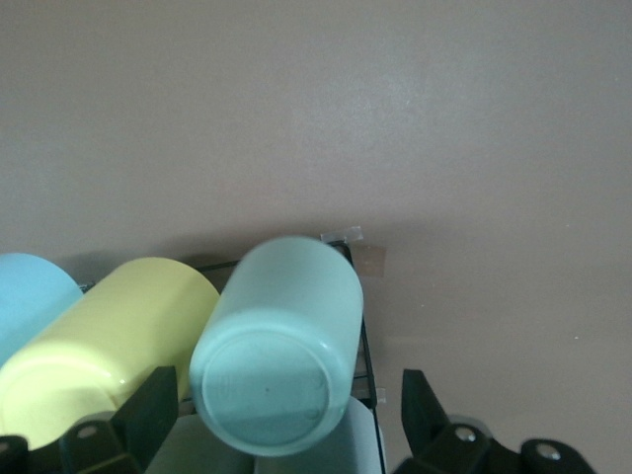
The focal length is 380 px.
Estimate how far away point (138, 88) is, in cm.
27.3
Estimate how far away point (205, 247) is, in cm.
29.0
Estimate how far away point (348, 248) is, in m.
0.285
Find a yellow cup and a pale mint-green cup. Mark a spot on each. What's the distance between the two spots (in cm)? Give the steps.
Yellow cup: pixel (110, 341), depth ≈ 14.5 cm
Pale mint-green cup: pixel (281, 337), depth ≈ 14.0 cm
Difference in the image plane ≈ 6.7 cm
Depth difference = 14.5 − 14.0 = 0.5 cm
Total distance = √(difference in the image plane² + depth difference²) = √(6.7² + 0.5²) = 6.7 cm
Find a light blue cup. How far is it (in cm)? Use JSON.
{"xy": [29, 294], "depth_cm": 18.5}
